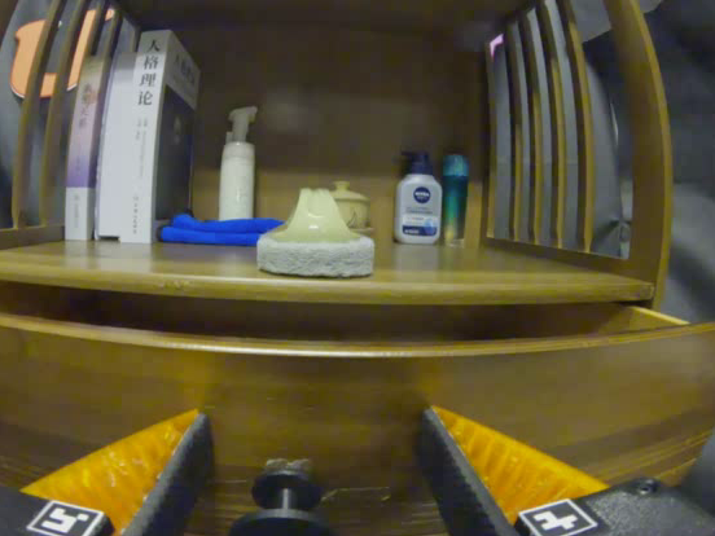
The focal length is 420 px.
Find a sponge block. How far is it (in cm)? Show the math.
Position in the image: (311, 259)
Edges: (258, 255), (373, 256)
Apparent span = √((373 - 258)² + (256 - 255)²) = 115 px
Physical span ≈ 6.7 cm
Distance = focal length × physical span / apparent span = 420 × 6.7 / 115 = 24.5 cm
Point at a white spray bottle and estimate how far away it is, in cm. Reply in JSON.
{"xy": [236, 188], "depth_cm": 50.8}
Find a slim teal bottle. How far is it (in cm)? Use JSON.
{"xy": [455, 168], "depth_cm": 52.4}
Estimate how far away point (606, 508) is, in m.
0.056
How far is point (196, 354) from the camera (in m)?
0.136
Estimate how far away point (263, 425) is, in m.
0.138
